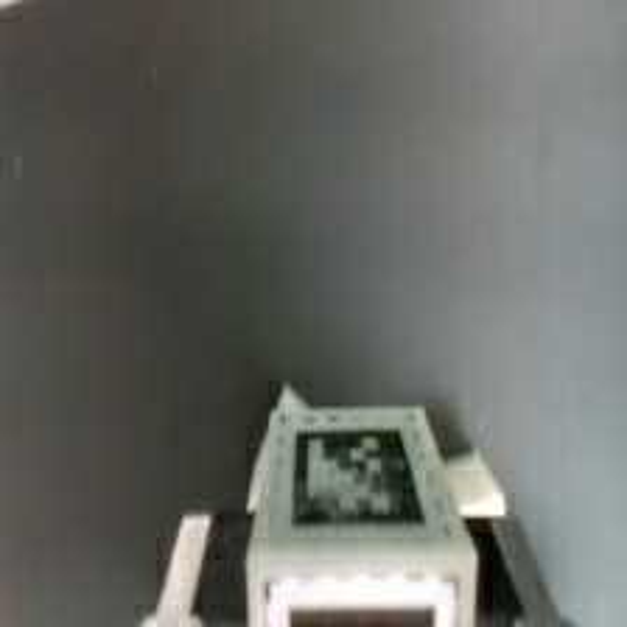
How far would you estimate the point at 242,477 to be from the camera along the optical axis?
0.215 m

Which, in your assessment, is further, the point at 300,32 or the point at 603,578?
the point at 603,578

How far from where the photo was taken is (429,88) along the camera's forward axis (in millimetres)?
198

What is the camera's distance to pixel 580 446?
220mm

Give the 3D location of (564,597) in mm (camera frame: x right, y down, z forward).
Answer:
(127, 84, 229)

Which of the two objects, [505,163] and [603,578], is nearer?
[505,163]

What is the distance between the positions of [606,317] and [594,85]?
0.203ft

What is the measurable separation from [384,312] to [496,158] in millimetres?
64

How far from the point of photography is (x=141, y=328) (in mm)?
206

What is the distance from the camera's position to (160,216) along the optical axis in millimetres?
200

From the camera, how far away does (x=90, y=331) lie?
0.205 m

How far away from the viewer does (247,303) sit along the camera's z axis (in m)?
0.206

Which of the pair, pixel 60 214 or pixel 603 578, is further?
pixel 603 578

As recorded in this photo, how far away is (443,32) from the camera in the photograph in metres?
0.196

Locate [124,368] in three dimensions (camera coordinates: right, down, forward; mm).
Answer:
(-90, 16, 207)

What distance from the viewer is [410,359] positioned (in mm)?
212

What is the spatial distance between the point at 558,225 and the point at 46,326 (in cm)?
23.8

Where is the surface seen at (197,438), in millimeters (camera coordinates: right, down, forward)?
(-58, 35, 212)

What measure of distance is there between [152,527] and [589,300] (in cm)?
21.9

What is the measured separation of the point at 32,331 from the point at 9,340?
0.035 feet

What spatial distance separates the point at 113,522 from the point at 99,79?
11.6 centimetres
